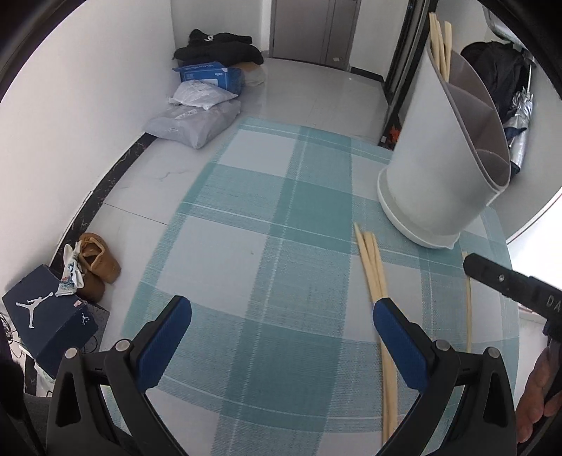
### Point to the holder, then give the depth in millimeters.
(431, 164), 125 millimetres

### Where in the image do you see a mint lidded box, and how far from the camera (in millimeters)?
can't see any mint lidded box

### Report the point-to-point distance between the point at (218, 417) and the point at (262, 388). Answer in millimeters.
39 millimetres

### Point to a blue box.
(211, 75)

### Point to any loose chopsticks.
(372, 267)

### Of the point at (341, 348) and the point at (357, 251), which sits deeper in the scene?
the point at (357, 251)

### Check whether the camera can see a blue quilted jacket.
nope

